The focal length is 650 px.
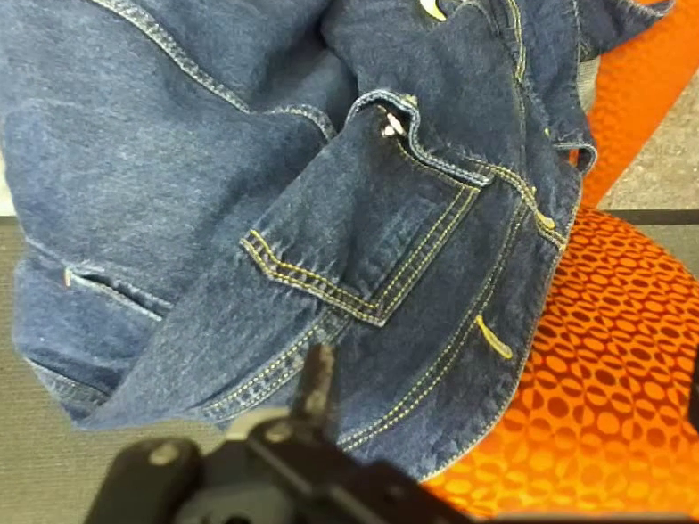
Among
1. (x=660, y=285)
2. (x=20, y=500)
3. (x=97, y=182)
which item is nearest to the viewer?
(x=97, y=182)

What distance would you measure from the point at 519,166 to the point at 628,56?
1.423 ft

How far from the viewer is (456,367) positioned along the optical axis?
0.300 m

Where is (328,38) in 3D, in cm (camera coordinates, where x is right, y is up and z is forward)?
(-1.0, 11.3, 33.7)

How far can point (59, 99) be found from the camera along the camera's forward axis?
0.292 m

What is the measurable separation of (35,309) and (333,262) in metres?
0.150

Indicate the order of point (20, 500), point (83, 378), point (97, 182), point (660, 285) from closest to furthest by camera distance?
point (97, 182) < point (83, 378) < point (660, 285) < point (20, 500)

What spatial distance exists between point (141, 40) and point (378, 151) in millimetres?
114

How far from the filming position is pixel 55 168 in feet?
0.953

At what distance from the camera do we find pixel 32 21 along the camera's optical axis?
0.958 ft

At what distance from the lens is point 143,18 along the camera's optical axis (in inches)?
11.49

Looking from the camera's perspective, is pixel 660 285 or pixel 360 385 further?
pixel 660 285

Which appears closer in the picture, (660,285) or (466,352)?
(466,352)

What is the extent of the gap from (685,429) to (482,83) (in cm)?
22.5

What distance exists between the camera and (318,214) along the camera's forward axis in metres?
0.292

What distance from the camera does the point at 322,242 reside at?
0.290 meters

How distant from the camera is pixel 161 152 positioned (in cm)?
28.9

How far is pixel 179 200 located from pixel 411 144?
0.109 meters

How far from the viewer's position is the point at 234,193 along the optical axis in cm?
28.7

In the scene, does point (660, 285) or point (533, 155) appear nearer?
point (533, 155)

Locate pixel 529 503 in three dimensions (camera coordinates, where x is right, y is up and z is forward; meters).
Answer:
(0.095, -0.128, 0.336)

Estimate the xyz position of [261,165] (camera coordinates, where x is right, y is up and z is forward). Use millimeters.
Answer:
(-38, 42, 289)

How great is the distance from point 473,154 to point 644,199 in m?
1.198
